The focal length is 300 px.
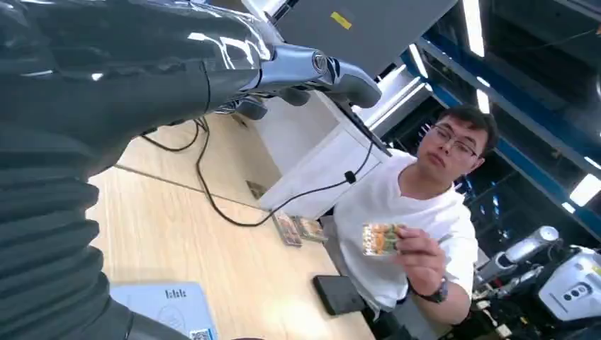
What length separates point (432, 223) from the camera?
0.72m

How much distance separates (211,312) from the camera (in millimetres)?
355

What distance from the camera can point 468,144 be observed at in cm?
65.4

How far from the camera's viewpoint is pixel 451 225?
720 millimetres

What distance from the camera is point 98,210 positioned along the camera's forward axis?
12.80 inches

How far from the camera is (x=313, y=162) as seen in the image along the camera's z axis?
0.59 metres

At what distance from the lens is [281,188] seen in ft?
1.97

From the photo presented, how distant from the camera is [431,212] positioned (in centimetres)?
72.8
